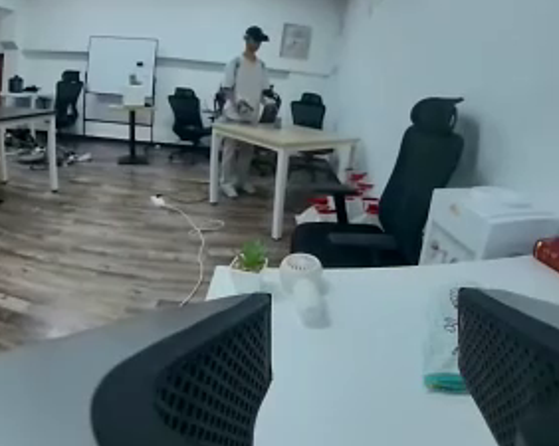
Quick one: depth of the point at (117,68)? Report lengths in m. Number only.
4.461
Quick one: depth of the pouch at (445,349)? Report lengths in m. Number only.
0.352
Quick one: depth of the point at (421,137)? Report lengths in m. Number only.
1.222
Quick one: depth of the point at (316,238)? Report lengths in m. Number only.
1.419
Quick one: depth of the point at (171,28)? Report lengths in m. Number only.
4.272
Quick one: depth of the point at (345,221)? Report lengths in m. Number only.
1.595
